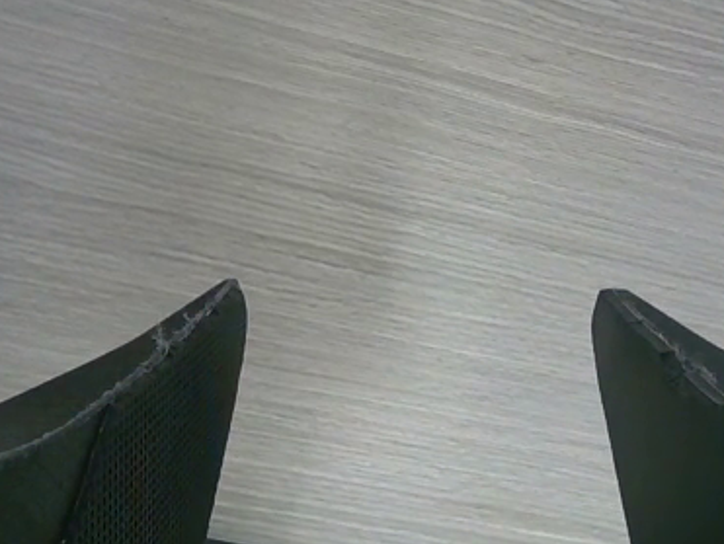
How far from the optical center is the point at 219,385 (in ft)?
0.452

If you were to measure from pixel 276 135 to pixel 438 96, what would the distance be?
0.251 ft

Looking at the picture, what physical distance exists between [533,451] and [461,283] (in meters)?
0.086

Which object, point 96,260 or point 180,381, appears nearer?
point 180,381

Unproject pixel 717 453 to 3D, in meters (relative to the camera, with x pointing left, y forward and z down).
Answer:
(-0.041, 0.086, 0.021)

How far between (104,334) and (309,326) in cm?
8.8

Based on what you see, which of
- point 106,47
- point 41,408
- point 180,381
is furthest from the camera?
point 106,47

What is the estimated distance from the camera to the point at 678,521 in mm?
101

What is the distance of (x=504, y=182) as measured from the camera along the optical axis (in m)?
0.354

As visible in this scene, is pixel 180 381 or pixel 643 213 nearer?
pixel 180 381

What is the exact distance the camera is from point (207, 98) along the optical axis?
345mm

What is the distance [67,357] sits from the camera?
34.7 centimetres

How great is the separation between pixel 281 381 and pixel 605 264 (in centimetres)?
16.0

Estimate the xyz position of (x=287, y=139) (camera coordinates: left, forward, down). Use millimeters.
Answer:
(33, 348, -60)

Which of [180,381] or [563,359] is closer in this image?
[180,381]

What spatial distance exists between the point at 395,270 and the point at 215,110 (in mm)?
108

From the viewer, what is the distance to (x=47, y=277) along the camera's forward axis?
13.60 inches

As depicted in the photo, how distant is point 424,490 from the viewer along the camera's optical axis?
0.358 metres

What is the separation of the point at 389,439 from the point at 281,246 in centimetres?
10.0

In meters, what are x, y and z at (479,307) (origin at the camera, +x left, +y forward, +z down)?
(-0.055, 0.356, 0.016)

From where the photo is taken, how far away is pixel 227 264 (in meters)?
0.349

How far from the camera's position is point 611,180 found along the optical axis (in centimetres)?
35.7

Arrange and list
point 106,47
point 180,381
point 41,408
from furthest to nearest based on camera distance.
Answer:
point 106,47 > point 180,381 > point 41,408
